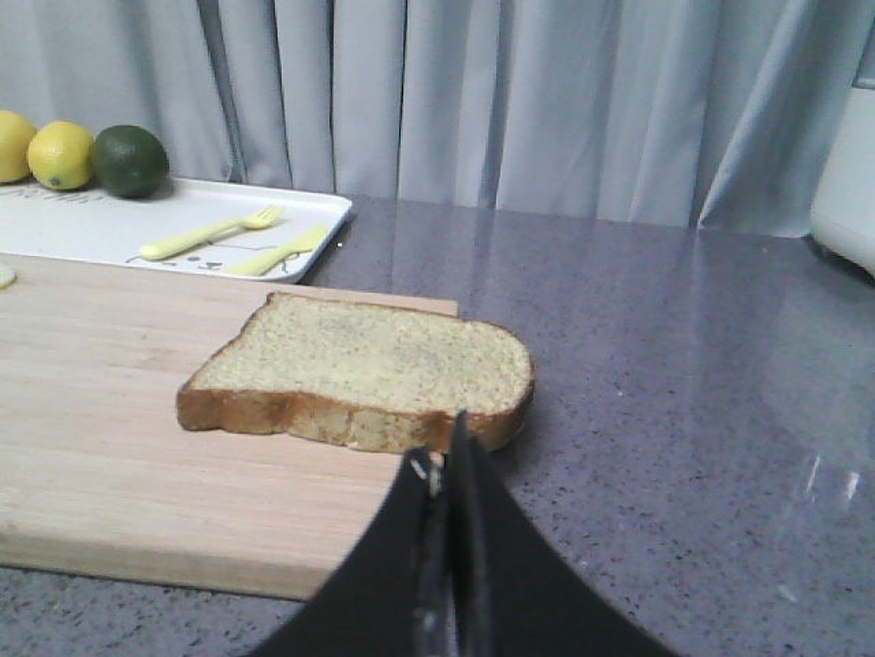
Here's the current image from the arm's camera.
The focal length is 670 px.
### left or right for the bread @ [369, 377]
Left, no doubt.

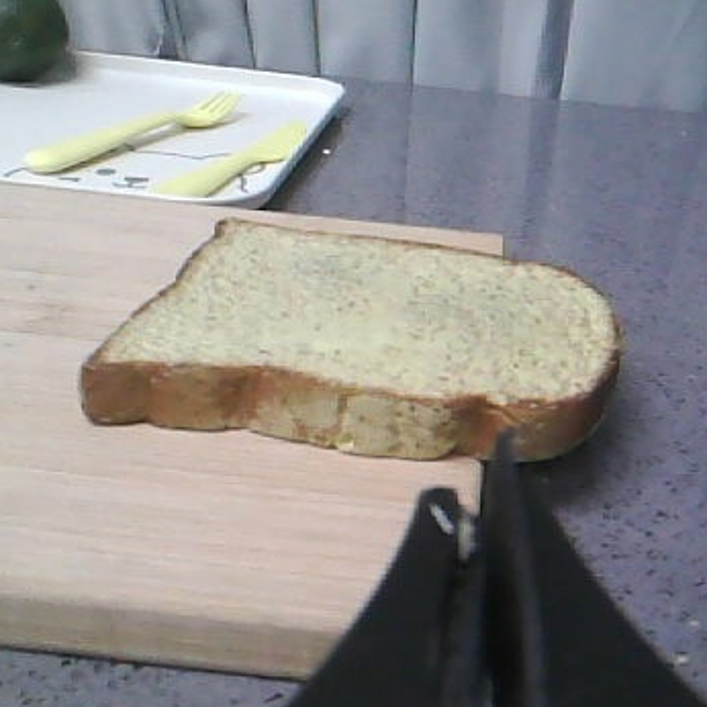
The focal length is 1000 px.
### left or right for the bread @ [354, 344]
Left, no doubt.

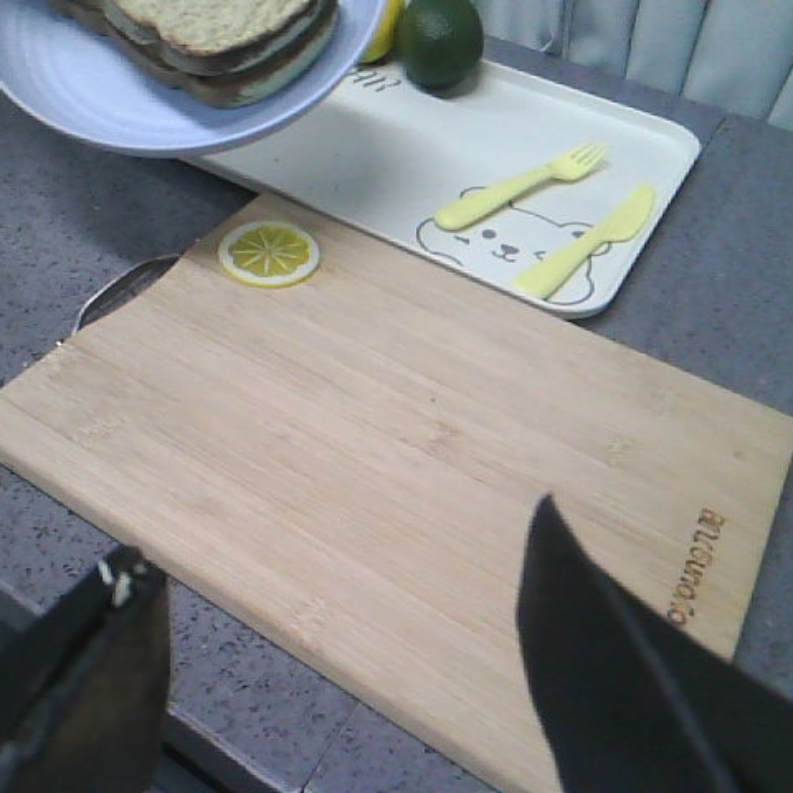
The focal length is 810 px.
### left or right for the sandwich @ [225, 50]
Left, no doubt.

